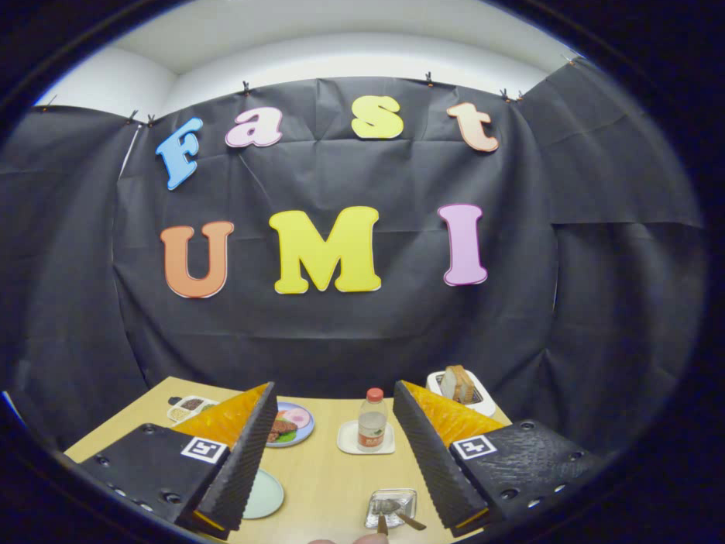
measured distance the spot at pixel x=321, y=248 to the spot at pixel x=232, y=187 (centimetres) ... 41.2
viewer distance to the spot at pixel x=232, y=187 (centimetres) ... 74.4
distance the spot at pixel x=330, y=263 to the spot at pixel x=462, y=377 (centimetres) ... 52.9
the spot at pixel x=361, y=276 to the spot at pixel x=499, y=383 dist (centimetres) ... 75.3
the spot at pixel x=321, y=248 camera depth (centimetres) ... 76.8
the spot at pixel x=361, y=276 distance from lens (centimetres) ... 77.3
